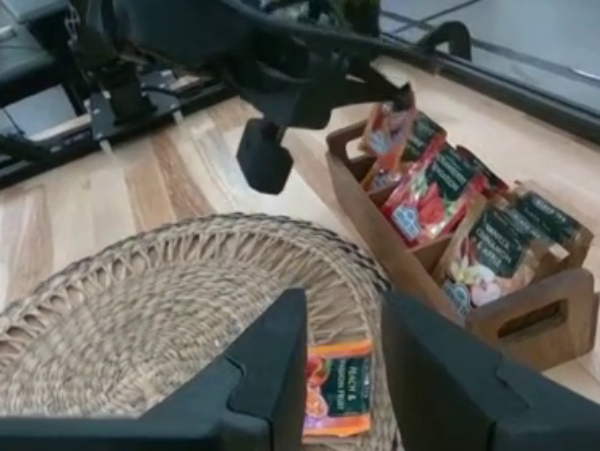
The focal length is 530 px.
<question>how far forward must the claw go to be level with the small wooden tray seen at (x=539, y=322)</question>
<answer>Approx. 148 millimetres</answer>
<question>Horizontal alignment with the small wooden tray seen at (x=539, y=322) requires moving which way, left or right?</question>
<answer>Right</answer>
